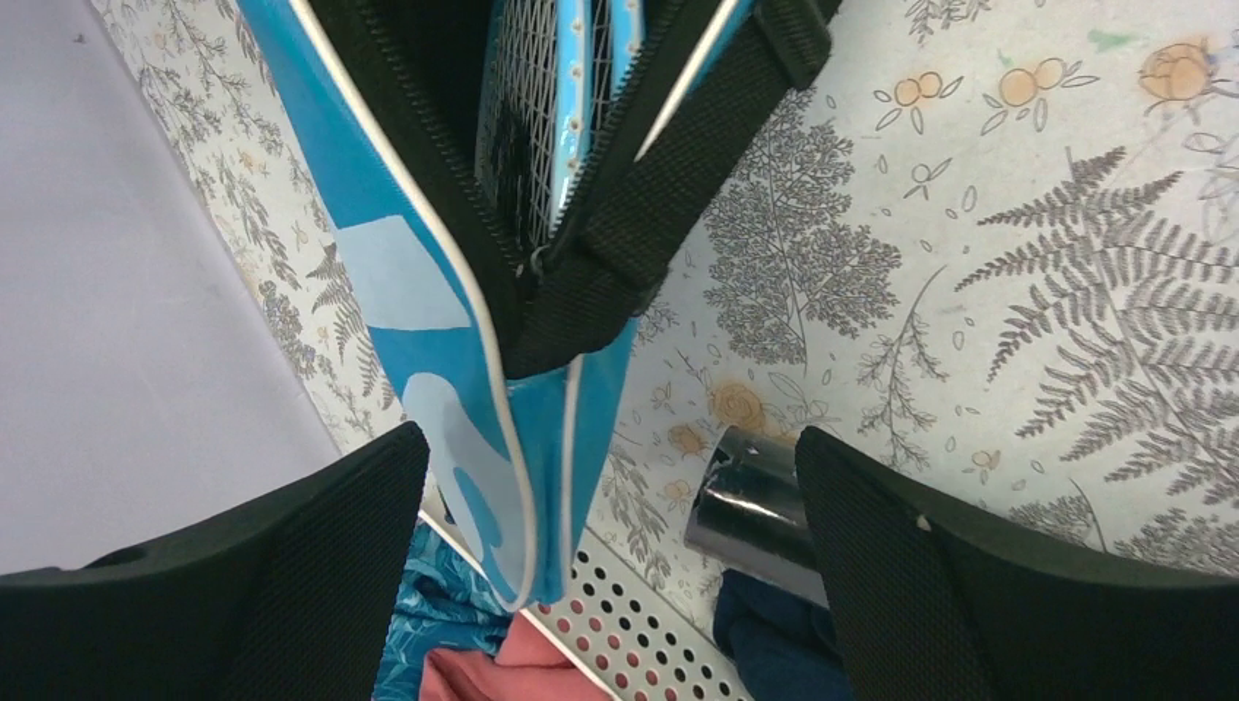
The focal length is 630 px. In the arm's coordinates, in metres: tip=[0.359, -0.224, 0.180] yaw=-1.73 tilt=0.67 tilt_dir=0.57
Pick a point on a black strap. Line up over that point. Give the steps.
Black strap: at (599, 288)
Going straight down, the gripper lands at: (613, 436)
Error right in the picture ≈ 0.006 m (as if seen from straight overhead; perspective puts the point's pixel left of the landing spot)
Error up in the picture ≈ 0.041 m
Picture right, in the arm's axes = (cos(yaw), sin(yaw)) = (cos(-1.73), sin(-1.73)) = (-0.159, -0.987)
Picture up, in the arm's axes = (-sin(yaw), cos(yaw)) = (0.987, -0.159)
Move = error right × picture right + error up × picture up = 0.006 × (-0.159, -0.987) + 0.041 × (0.987, -0.159) = (0.040, -0.012) m
New position = tip + move = (0.359, -0.224) + (0.040, -0.012) = (0.399, -0.236) m
Length of the move = √(0.040² + (-0.012)²) = 0.042 m
Lined up to begin with (within 0.02 m)? 0.042 ≥ 0.02, so no
